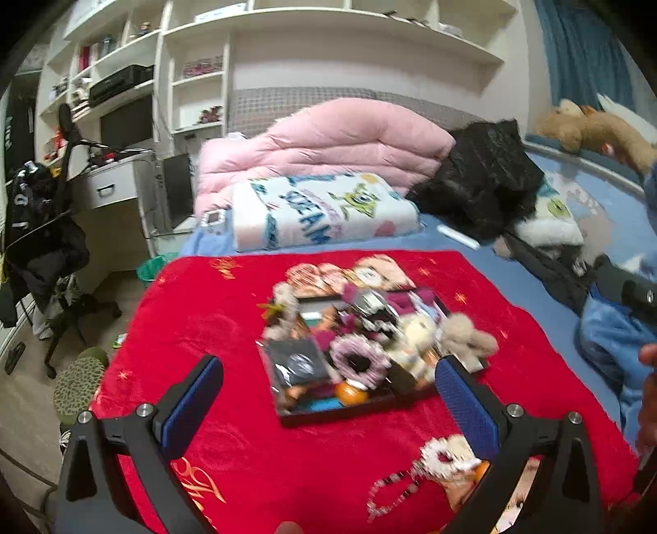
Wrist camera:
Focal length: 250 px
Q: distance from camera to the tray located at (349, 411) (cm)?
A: 27.9 cm
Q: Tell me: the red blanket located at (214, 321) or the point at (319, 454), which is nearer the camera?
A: the point at (319, 454)
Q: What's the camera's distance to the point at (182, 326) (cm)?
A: 39.7 cm
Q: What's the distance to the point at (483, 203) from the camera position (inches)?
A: 29.3 in
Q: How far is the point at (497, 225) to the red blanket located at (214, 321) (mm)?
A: 951 mm
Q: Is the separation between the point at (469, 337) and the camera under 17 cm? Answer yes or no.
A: no
